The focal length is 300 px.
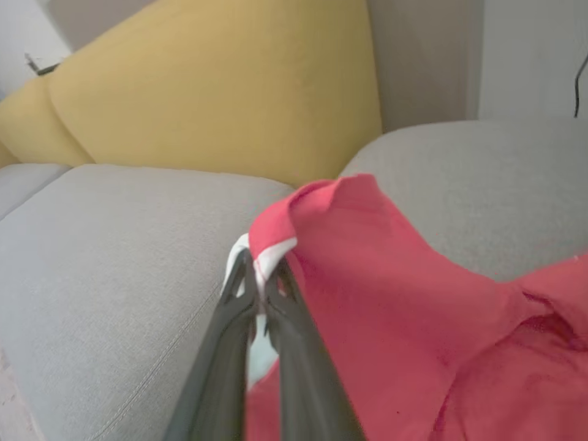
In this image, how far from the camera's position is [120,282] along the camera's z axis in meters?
0.463

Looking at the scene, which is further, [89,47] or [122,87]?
[89,47]

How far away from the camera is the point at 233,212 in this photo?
533 mm

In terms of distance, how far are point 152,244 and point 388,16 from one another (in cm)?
66.6

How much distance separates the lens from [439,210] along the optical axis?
1.190ft

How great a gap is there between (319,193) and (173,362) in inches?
14.68

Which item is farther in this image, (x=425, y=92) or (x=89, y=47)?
(x=89, y=47)

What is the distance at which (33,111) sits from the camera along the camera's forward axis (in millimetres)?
1137

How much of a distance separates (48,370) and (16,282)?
1.068ft

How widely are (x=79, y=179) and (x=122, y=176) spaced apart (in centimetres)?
25.2

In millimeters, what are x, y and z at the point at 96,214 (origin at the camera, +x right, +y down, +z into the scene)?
(-477, -15, 675)

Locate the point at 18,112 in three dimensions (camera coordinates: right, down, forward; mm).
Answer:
(-1270, -508, 1238)

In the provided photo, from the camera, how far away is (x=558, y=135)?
41.0cm

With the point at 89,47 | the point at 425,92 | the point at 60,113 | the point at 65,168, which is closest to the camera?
the point at 425,92

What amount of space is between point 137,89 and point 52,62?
1.156 m

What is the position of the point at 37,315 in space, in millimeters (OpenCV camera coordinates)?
(-458, 170, 471)

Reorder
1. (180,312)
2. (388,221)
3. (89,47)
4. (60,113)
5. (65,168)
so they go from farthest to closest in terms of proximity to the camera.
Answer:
(65,168) → (60,113) → (89,47) → (180,312) → (388,221)

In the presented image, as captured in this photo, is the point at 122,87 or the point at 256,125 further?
the point at 122,87

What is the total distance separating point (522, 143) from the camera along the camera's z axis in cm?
41.5

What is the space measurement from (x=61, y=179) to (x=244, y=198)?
918 millimetres

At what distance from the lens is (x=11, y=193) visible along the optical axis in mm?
1166

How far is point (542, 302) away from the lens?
0.660 feet

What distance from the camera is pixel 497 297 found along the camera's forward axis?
0.596 ft
